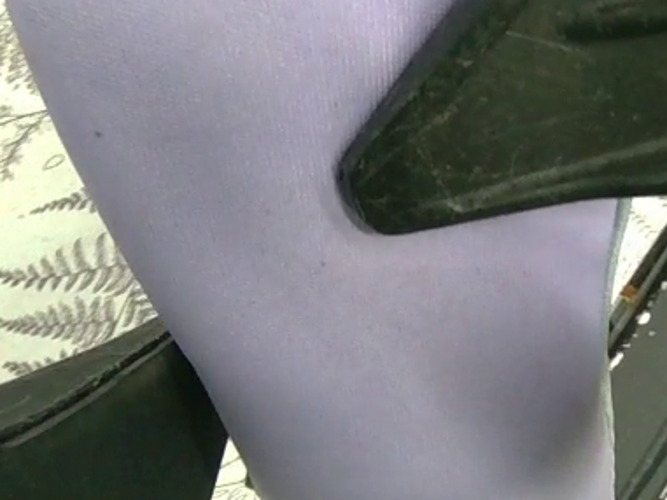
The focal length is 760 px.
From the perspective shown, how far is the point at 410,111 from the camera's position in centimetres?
8.4

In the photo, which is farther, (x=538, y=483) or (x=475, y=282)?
(x=538, y=483)

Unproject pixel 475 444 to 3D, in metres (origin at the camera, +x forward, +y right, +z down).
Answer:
(0.119, 0.023, 0.031)

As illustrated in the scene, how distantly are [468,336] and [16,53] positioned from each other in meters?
0.293

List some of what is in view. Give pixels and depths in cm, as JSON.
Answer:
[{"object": "sleeve", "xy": [317, 217], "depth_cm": 9.6}]

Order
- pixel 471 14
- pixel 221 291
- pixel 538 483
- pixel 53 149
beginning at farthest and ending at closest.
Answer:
pixel 53 149 → pixel 538 483 → pixel 221 291 → pixel 471 14

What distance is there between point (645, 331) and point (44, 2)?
1.095 ft

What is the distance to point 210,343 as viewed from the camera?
11.1 cm

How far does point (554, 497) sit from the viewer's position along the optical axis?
0.430ft

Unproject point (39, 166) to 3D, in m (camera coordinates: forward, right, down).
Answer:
(0.340, -0.119, -0.035)

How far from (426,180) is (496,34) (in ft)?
0.065

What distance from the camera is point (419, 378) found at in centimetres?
11.1

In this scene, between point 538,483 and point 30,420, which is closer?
point 30,420

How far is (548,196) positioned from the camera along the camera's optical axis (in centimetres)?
9.1

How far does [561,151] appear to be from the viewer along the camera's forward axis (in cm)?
8.9

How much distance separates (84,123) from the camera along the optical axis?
0.298 feet

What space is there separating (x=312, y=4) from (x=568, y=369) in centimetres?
6.9

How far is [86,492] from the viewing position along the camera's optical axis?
0.324 feet
